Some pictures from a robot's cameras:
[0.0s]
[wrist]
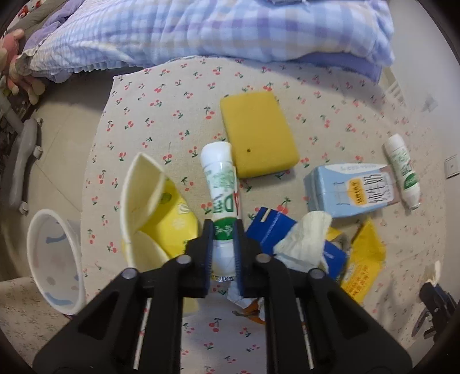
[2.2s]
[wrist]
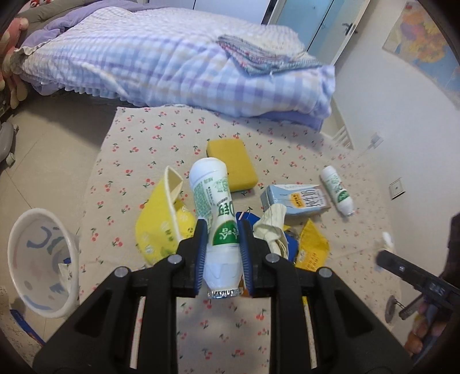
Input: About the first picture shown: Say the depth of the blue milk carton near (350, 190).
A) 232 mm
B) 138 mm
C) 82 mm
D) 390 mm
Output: B) 138 mm
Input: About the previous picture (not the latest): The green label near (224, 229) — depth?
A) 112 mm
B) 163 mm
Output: A) 112 mm
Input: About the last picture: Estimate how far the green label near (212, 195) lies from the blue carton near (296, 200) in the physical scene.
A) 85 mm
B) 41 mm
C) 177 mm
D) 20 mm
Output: C) 177 mm
